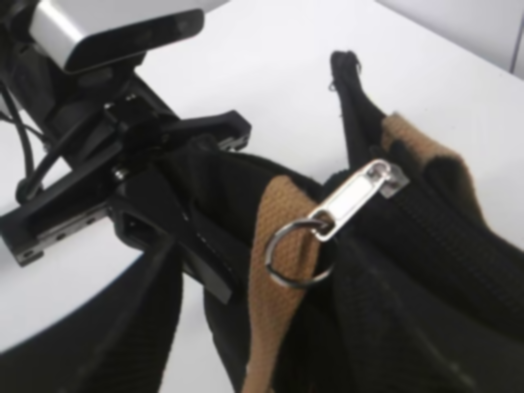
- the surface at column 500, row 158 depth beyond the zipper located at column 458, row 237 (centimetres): 22.9
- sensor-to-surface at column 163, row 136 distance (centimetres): 21.5
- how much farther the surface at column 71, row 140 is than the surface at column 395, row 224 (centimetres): 9.4
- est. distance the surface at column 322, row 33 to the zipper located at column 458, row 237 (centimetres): 47.5
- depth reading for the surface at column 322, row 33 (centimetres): 52.9
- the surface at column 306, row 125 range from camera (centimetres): 43.4
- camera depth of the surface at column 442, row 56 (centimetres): 43.7
